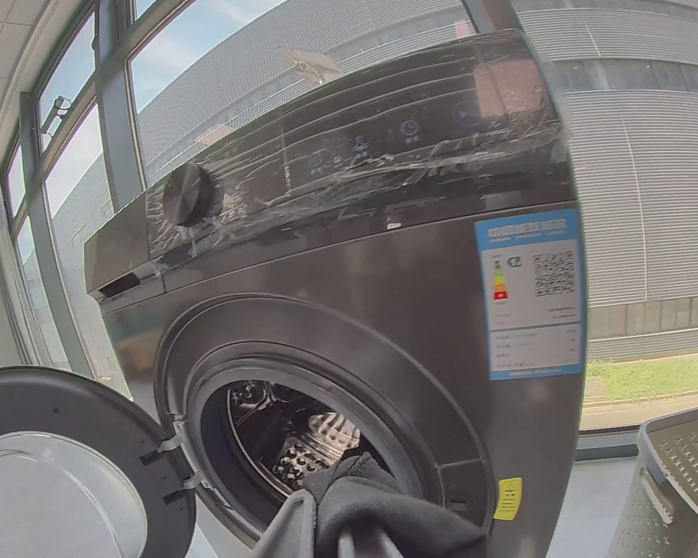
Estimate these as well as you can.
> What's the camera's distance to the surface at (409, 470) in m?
0.237m
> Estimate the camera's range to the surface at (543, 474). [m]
0.189m
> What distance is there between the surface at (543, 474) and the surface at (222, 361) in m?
0.332m
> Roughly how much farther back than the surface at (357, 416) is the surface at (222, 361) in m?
0.056m
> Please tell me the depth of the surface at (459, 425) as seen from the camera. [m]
0.213m
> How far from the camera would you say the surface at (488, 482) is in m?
0.208m
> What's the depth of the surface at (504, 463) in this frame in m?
0.200m
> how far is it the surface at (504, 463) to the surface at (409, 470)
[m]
0.086m
